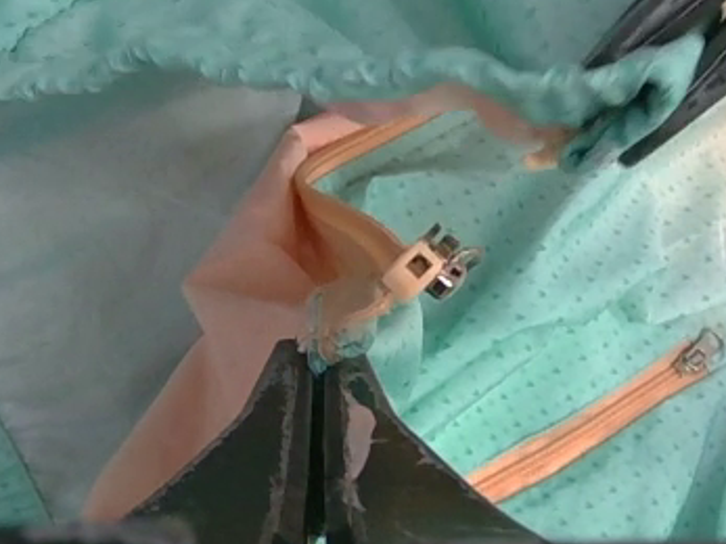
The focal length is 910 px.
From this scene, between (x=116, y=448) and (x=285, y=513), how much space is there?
0.183 m

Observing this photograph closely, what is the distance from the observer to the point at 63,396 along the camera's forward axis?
0.831 ft

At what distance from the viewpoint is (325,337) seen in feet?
0.424

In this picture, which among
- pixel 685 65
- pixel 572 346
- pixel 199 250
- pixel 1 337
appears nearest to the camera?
pixel 685 65

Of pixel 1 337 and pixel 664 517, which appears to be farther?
pixel 664 517

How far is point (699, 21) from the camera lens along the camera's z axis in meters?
0.120

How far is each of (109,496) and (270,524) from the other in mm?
179

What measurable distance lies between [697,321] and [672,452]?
47 millimetres

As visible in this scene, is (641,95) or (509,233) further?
(509,233)

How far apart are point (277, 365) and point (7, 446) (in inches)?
5.77

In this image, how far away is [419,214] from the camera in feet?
0.920

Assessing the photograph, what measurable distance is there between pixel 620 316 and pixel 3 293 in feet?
0.628

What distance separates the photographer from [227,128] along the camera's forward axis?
0.906 feet

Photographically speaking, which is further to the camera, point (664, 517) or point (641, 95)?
point (664, 517)

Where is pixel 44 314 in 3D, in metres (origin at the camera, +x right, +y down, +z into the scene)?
(-0.091, 0.012, 0.254)

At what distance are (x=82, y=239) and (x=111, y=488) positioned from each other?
6.9cm

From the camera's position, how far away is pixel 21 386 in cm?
25.1

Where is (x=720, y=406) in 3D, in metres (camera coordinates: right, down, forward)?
(0.117, 0.044, 0.301)

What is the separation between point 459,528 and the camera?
7.8 centimetres

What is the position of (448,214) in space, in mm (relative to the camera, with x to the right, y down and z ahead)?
(26, -18, 282)

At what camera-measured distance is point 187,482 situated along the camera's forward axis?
9.0 cm

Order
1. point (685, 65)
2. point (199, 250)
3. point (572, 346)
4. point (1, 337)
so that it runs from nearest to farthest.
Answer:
point (685, 65)
point (1, 337)
point (199, 250)
point (572, 346)

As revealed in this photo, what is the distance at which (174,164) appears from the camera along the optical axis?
0.880 feet
